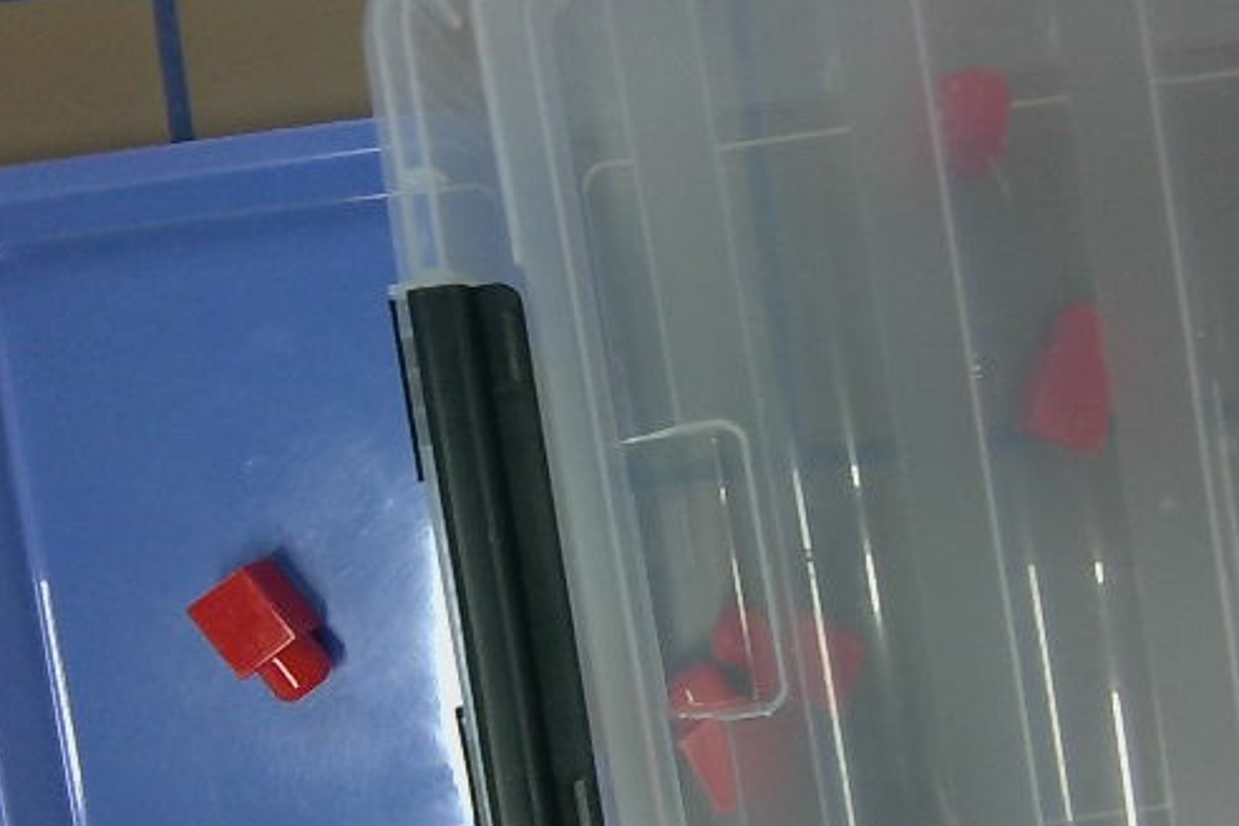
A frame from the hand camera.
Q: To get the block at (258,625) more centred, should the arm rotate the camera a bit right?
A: no
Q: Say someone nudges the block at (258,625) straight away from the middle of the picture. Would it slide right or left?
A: left
